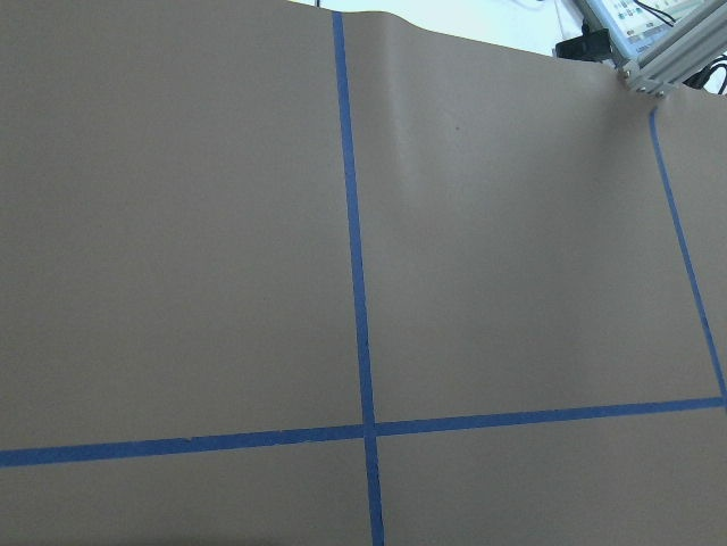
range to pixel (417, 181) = 19.4 in
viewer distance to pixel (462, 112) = 21.2 in
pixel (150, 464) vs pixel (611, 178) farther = pixel (611, 178)
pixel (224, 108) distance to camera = 17.6 in
